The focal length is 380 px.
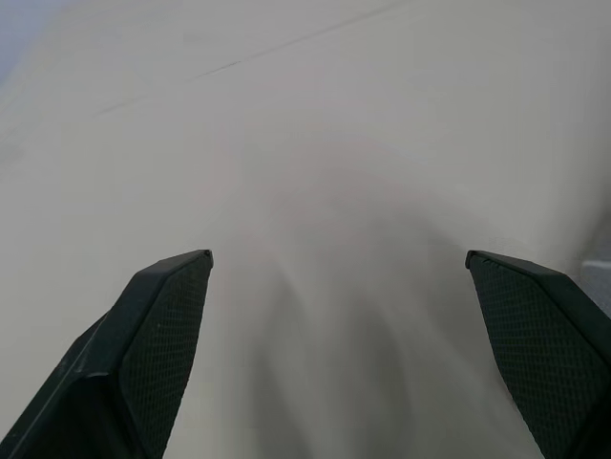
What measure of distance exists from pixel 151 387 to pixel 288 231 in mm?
96

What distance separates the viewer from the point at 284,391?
4.65 inches

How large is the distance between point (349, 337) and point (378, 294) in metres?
0.018

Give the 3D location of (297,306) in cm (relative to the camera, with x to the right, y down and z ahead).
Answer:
(-0.2, 2.7, 13.4)

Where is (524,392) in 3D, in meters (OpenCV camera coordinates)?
(0.045, 0.033, 0.075)

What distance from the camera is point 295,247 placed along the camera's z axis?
149mm

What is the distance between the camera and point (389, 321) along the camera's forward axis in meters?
0.121

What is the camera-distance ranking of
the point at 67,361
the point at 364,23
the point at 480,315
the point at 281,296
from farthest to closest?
the point at 364,23
the point at 281,296
the point at 480,315
the point at 67,361

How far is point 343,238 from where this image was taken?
0.146 meters

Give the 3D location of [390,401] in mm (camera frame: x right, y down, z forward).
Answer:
(26, 49, 108)

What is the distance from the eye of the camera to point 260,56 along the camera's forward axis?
0.280 m

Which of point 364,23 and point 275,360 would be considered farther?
point 364,23

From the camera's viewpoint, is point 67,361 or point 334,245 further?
point 334,245

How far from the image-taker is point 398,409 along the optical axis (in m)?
0.106

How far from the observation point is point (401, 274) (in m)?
0.128

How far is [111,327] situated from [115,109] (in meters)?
0.276

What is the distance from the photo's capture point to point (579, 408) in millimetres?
62

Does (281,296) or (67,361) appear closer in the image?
(67,361)

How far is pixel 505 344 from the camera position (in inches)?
3.23

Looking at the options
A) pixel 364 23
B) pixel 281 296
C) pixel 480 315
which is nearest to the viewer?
pixel 480 315

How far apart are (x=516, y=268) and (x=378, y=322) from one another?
0.169ft

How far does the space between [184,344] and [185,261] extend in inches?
0.72
